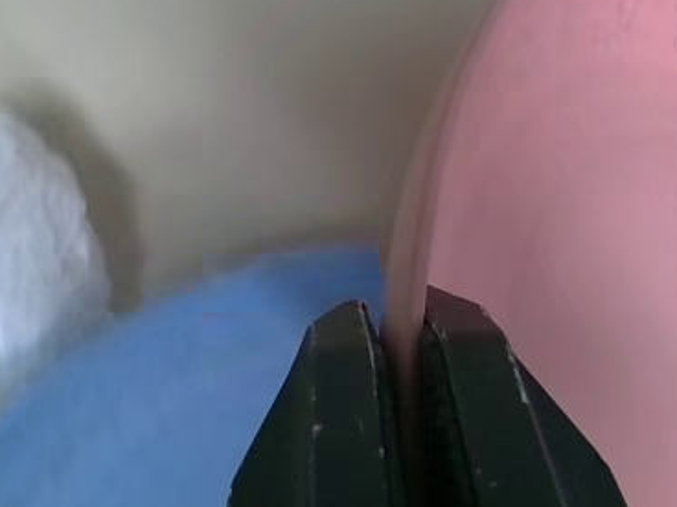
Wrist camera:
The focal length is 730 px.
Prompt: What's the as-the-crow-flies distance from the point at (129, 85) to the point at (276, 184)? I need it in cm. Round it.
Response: About 4cm.

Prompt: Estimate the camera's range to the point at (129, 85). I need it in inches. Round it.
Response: About 6in.

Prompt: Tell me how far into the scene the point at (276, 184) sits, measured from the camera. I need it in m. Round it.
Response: About 0.17m.

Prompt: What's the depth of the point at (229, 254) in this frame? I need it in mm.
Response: About 159mm.

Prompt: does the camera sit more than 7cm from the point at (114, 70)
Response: Yep.

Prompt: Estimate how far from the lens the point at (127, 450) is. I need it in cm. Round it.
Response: About 13cm.

